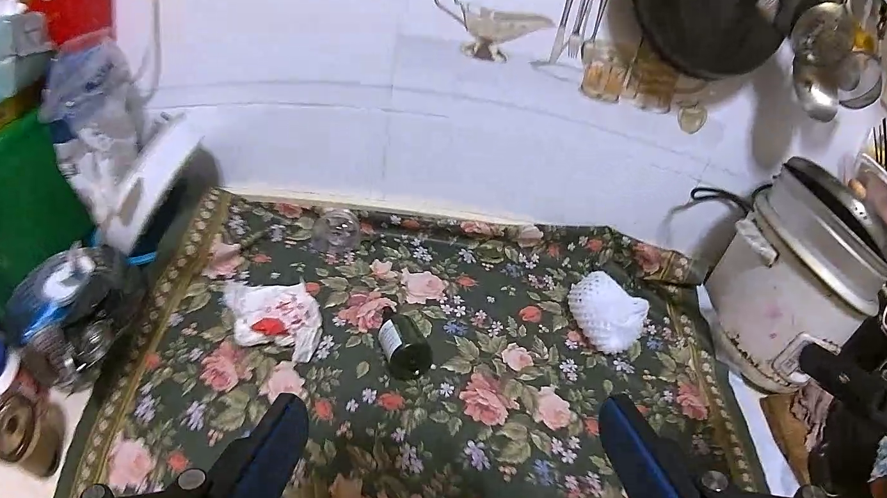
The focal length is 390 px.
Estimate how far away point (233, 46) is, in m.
0.366
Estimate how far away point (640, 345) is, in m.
0.474
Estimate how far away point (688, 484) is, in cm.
6.8
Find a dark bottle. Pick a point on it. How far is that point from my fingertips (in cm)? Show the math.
Where the fingertips would meet: pixel (452, 395), depth ≈ 13.1 cm
Dark bottle: pixel (404, 345), depth ≈ 35.4 cm
Forward = object depth − fingertip depth = 35.4 − 13.1 = 22.3 cm
Right of the fingertips ≈ -4.4 cm
Down from the fingertips ≈ 1.3 cm
Straight-line distance = √(forward² + right² + down²) = √(22.3² + (-4.4)² + 1.3²) = 22.8 cm
